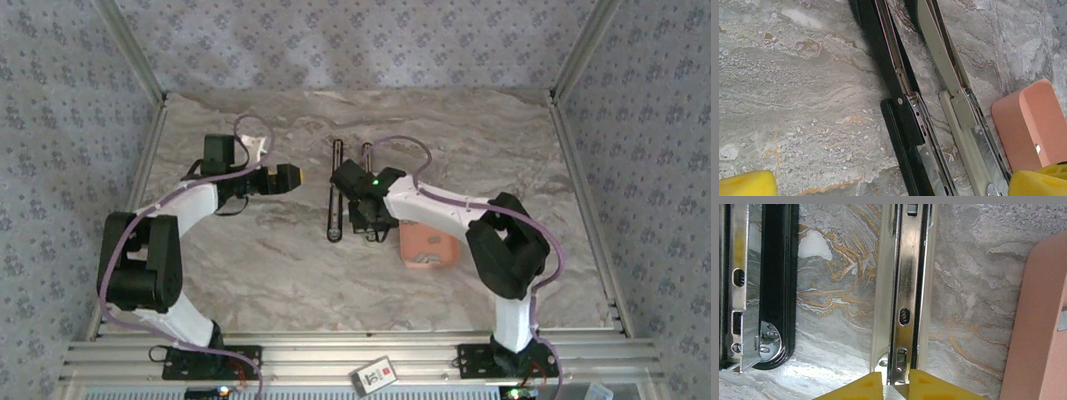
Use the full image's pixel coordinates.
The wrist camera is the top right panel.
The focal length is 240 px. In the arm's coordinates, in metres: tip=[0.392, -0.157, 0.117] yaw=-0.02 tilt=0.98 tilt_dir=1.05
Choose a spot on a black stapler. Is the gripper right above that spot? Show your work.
Black stapler: pixel (898, 99)
Spot straight below the gripper: (807, 185)
Gap right in the picture ≈ 0.065 m
Gap up in the picture ≈ 0.070 m
Picture right, in the arm's axes = (cos(yaw), sin(yaw)) = (cos(-0.02), sin(-0.02)) = (1.000, -0.020)
Picture up, in the arm's axes = (-sin(yaw), cos(yaw)) = (0.020, 1.000)
Move = gap right × picture right + gap up × picture up = 0.065 × (1.000, -0.020) + 0.070 × (0.020, 1.000) = (0.066, 0.069) m
Target = tip + move = (0.392, -0.157) + (0.066, 0.069) = (0.458, -0.088) m
Distance to move = √(0.066² + 0.069²) = 0.095 m
Lined up (within 0.02 m)? 0.095 ≥ 0.02, so no
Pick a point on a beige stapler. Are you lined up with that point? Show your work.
Beige stapler: pixel (960, 105)
Spot straight below the gripper: (807, 185)
Gap right in the picture ≈ 0.153 m
Gap up in the picture ≈ 0.083 m
Picture right, in the arm's axes = (cos(yaw), sin(yaw)) = (cos(-0.02), sin(-0.02)) = (1.000, -0.020)
Picture up, in the arm's axes = (-sin(yaw), cos(yaw)) = (0.020, 1.000)
Move = gap right × picture right + gap up × picture up = 0.153 × (1.000, -0.020) + 0.083 × (0.020, 1.000) = (0.155, 0.080) m
Target = tip + move = (0.392, -0.157) + (0.155, 0.080) = (0.547, -0.077) m
Distance to move = √(0.155² + 0.080²) = 0.174 m
Lined up (within 0.02 m)? 0.174 ≥ 0.02, so no
